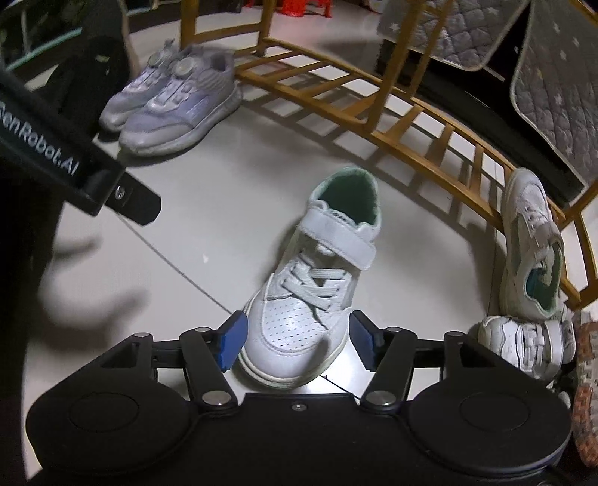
Work out how far the spot at <449, 346> is from the camera's viewpoint.
(A) 7.7 cm (B) 3.9 cm (C) 15.2 cm (D) 30.0 cm
=> (A)
The spot at <215, 453> — depth?
(A) 7.5 cm (B) 3.9 cm
=> (B)
Where along the depth axis is the spot at <260, 474>, counting from the camera?
(A) 3.6 cm (B) 7.3 cm (C) 14.8 cm (D) 30.2 cm
=> (A)
Quick one: the spot at <165, 415> or the spot at <117, 285>, which is farther out from the camera?
(A) the spot at <117, 285> (B) the spot at <165, 415>
=> (A)
